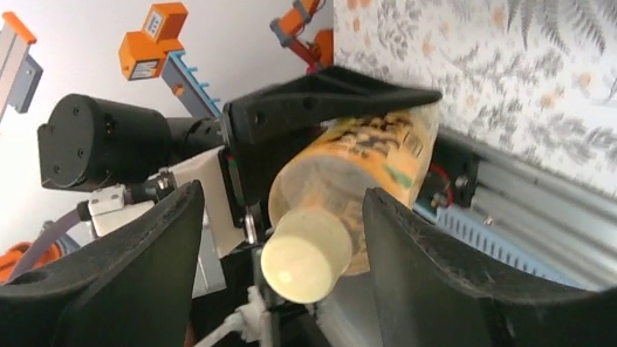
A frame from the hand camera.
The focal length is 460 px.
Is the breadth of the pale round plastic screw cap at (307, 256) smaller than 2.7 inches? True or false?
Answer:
True
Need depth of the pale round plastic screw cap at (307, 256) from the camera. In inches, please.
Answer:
7.1 inches
